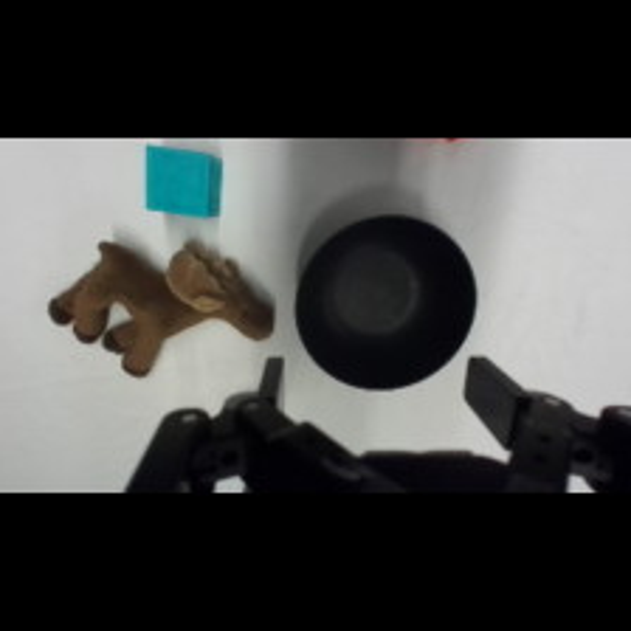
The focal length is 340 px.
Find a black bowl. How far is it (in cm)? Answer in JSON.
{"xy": [387, 302], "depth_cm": 38.5}
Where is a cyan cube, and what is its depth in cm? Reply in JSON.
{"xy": [178, 181], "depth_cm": 30.5}
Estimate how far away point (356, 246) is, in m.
0.360
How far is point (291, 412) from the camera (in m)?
0.430
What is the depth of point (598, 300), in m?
0.396
